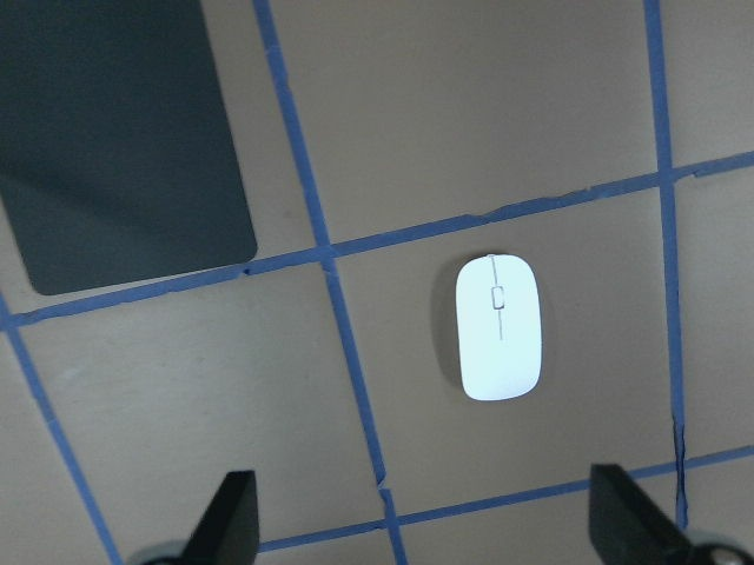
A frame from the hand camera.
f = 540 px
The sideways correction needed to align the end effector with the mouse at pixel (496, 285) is 6.9 centimeters right.
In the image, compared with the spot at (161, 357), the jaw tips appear lower.
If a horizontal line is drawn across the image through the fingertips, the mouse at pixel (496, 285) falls above it.
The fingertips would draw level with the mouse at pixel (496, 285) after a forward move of 22.7 centimeters.
